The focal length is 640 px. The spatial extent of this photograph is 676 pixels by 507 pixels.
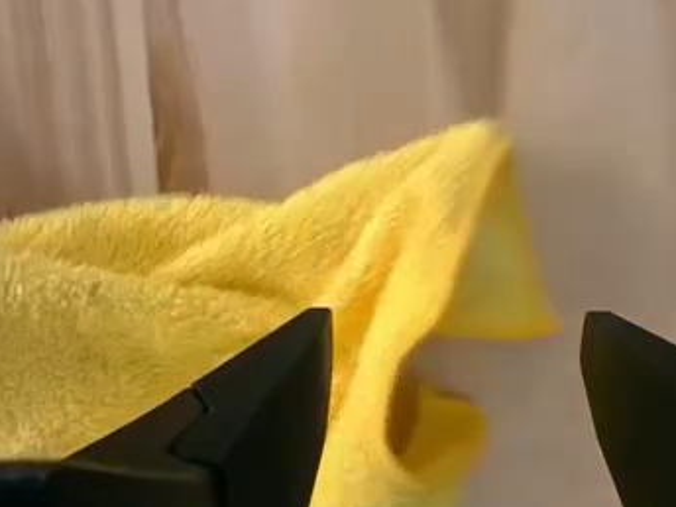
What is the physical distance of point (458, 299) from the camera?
0.687 ft

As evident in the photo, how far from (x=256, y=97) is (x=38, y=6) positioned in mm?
73

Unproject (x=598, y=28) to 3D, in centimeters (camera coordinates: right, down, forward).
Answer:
(9.5, -8.2, 22.1)

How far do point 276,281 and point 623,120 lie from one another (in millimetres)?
139

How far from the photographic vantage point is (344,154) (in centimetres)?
22.0

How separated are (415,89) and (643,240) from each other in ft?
0.336

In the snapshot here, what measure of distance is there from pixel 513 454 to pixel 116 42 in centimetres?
19.8

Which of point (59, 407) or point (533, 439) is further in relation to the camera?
point (533, 439)

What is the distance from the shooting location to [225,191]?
219 millimetres

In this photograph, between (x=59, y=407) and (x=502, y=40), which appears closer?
(x=59, y=407)

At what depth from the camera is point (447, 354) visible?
226mm

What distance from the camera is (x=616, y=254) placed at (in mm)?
227

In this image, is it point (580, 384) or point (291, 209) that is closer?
point (291, 209)

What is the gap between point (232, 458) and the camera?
6.3cm

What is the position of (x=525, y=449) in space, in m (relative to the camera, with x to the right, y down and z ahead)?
(0.069, 0.072, 0.231)

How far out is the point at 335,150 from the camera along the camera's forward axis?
0.220m

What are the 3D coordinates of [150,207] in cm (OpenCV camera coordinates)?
(-5.7, -1.4, 20.4)

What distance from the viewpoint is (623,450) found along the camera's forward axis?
86mm

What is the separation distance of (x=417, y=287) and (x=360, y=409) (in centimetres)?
3.9

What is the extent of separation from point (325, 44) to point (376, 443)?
131mm

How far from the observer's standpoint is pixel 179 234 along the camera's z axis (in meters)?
0.204
